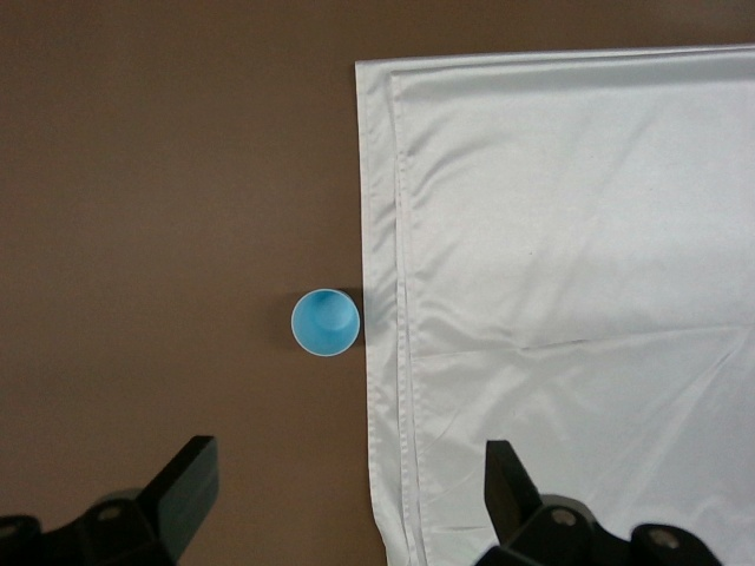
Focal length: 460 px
- Tell me the width of the blue cup in the real world.
- 0.086 meters
- I want to know how far the blue cup is from the camera.
- 0.594 meters
